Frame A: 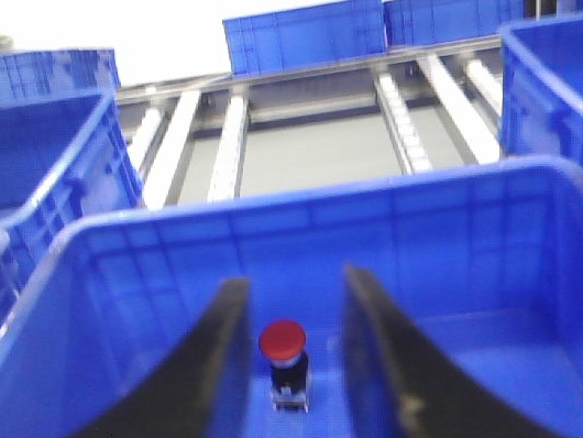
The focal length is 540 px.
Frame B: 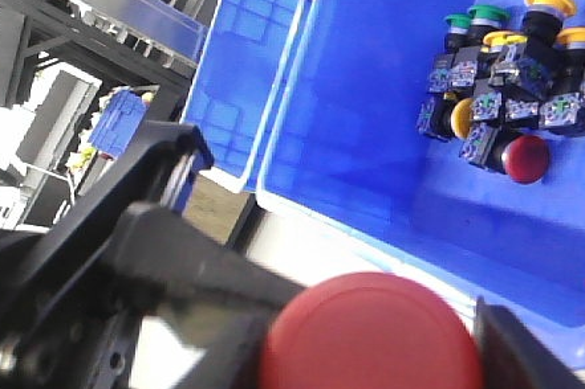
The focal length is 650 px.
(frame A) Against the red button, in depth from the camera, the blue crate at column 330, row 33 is farther.
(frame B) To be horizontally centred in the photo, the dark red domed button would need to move left.
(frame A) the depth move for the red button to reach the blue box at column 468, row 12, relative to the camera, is farther
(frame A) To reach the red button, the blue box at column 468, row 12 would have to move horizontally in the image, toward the left.
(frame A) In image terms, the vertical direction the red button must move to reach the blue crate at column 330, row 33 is up.
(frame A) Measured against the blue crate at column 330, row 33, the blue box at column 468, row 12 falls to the right in the image.
